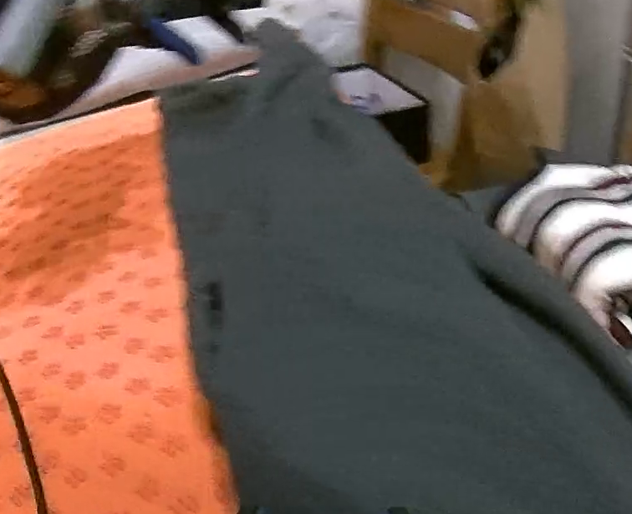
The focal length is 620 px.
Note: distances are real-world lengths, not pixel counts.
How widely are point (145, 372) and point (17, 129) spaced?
39.1 centimetres

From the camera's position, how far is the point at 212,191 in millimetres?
378

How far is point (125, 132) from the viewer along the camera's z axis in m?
0.499

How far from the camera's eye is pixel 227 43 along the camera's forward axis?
57.3 cm

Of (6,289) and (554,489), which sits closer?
(554,489)

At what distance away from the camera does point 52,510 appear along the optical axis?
8.59 inches

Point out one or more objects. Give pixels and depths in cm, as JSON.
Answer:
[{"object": "dark green garment", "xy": [381, 279], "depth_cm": 29.9}]

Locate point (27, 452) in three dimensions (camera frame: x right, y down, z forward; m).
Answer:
(-0.126, 0.080, 0.241)

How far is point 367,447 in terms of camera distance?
222 mm

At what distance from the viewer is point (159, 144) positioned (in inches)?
18.56

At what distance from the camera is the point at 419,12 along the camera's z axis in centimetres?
111.3

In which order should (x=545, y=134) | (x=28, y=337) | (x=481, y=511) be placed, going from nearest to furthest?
(x=481, y=511) < (x=28, y=337) < (x=545, y=134)

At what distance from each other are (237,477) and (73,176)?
31.3cm

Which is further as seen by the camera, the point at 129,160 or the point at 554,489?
the point at 129,160

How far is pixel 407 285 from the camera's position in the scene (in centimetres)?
29.3

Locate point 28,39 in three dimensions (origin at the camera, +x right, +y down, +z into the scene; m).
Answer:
(-0.134, -0.109, 0.263)

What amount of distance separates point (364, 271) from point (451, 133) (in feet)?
2.900

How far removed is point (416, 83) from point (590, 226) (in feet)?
2.533
